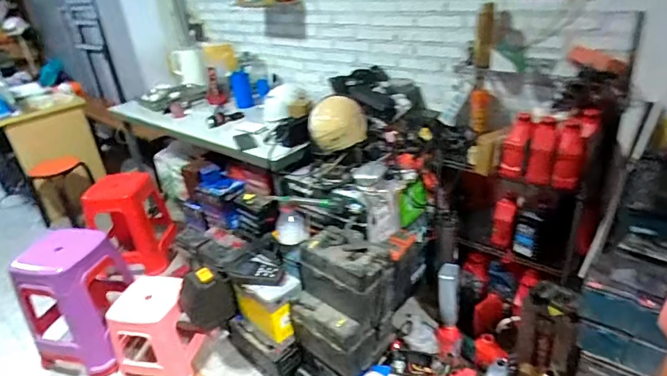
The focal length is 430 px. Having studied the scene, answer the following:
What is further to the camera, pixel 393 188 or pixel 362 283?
pixel 393 188

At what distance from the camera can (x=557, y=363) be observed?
136.1cm

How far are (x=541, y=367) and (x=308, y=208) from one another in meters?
0.94

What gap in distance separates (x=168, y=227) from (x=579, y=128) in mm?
2152

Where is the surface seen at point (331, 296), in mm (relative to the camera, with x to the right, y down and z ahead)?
(-7, 352, 1395)

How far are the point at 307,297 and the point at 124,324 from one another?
0.73 meters

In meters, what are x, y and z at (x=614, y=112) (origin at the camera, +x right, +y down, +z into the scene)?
(0.919, -0.246, 1.398)

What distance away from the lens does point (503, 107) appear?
1.77 metres

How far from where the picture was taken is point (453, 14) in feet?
6.29

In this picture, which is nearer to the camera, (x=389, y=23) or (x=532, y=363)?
(x=532, y=363)

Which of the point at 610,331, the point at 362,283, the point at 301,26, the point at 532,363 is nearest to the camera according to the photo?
the point at 610,331

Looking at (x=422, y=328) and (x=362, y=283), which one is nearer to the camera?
(x=362, y=283)

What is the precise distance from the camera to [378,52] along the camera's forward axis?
2072mm

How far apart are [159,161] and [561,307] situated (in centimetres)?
223.6

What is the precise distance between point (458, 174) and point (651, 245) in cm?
79.6

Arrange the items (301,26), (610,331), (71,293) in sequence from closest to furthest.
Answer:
1. (610,331)
2. (71,293)
3. (301,26)

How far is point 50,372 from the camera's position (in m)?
1.79

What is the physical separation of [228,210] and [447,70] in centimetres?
117.5

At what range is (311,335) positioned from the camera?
4.799 ft

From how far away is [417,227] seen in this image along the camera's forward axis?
1659 mm

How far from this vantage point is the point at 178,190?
250.2cm

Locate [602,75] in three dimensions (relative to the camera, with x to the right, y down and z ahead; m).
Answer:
(0.878, -0.366, 1.394)

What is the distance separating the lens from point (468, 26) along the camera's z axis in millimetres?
1881
